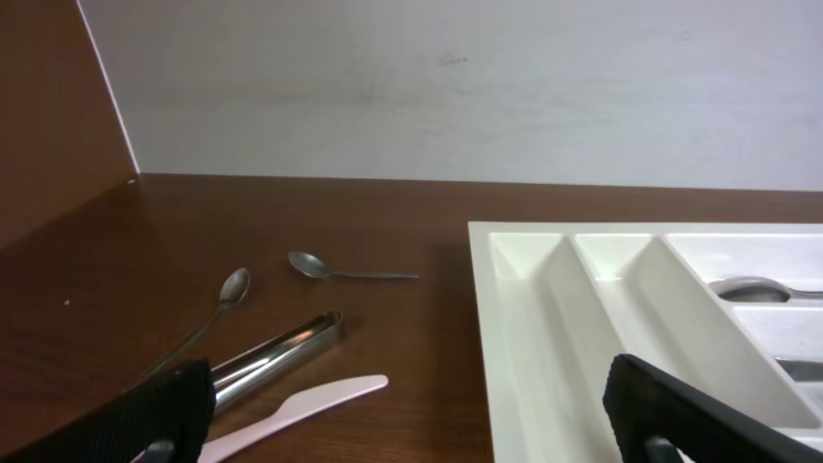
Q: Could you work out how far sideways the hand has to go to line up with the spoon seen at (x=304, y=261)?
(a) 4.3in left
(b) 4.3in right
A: a
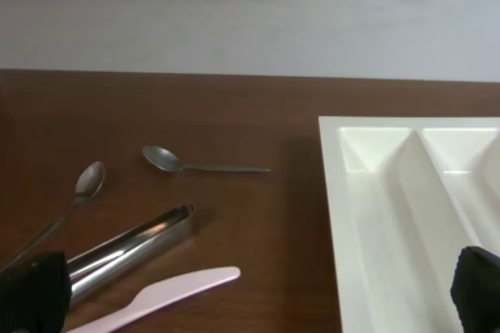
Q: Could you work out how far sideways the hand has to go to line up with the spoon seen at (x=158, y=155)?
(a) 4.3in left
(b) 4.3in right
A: a
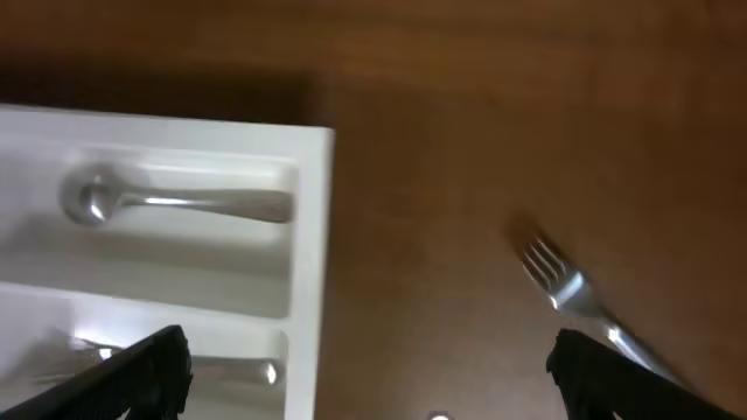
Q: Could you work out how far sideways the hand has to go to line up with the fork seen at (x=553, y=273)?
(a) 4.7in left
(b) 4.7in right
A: b
